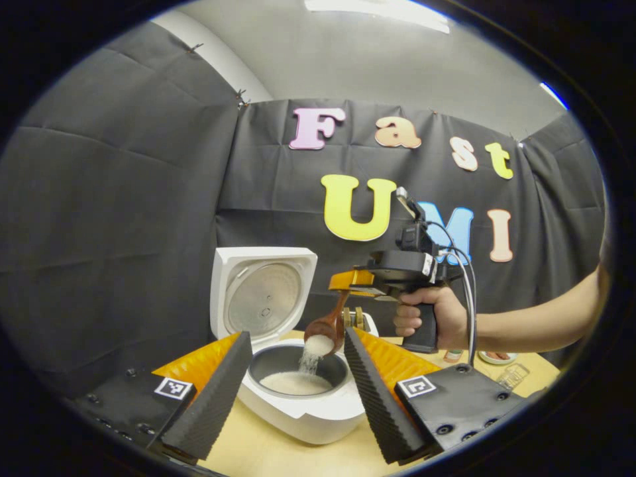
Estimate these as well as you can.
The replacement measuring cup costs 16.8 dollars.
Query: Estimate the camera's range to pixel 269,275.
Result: 16.3 inches
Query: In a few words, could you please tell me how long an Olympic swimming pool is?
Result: 50 metres long
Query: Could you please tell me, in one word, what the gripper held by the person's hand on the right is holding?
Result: Scoop
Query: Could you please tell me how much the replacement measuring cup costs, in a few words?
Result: 16.8 dollars
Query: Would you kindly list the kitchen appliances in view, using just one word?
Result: Cooker
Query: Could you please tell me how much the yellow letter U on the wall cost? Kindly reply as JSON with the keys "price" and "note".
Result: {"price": null, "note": "The photo can't show what the letter cost, so I can't tell."}
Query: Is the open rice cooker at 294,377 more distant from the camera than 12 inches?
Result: yes
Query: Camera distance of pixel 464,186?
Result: 36.2 inches
